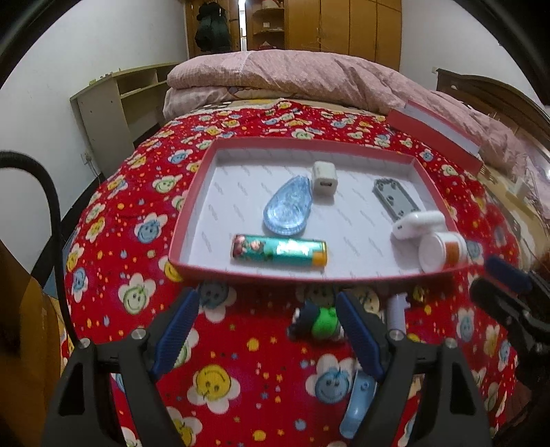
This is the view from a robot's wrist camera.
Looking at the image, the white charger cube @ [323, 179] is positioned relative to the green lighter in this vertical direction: up.
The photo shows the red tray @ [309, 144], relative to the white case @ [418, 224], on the left.
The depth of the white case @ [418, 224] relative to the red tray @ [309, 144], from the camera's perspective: closer.
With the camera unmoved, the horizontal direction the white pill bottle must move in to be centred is left.
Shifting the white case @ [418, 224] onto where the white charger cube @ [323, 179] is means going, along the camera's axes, 7.9 centimetres left, 4.7 centimetres up and 5.0 centimetres forward.
